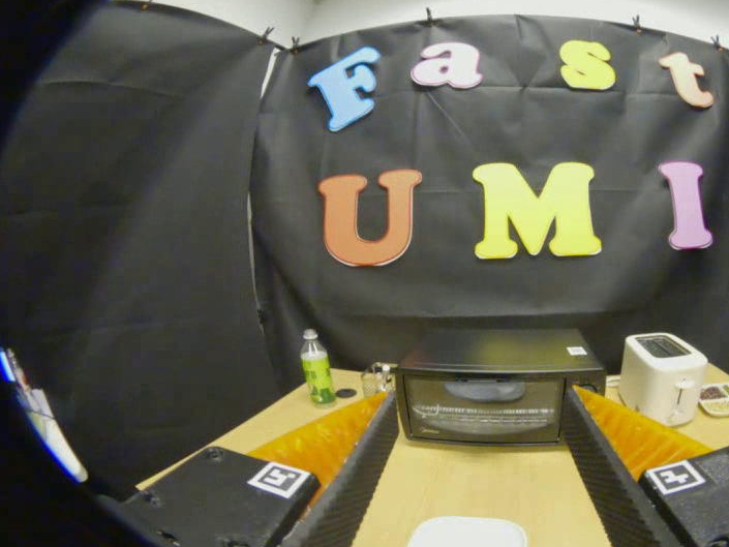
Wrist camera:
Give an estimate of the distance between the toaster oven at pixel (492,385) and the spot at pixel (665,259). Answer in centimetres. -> About 67 cm.
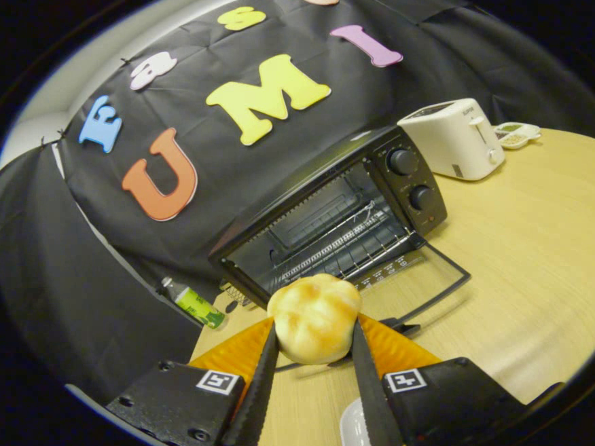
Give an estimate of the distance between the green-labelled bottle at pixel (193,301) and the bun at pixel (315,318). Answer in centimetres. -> About 44 cm.
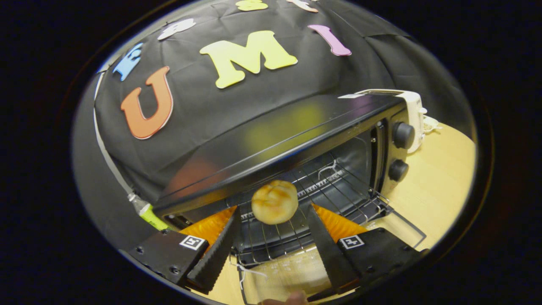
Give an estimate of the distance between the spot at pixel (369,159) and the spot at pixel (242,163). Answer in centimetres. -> About 17 cm.
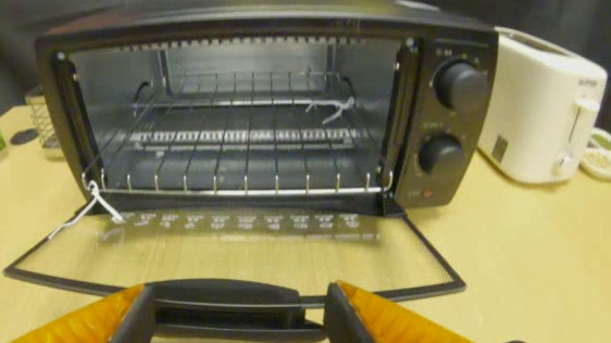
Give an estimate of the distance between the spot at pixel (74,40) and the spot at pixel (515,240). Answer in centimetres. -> About 41 cm.
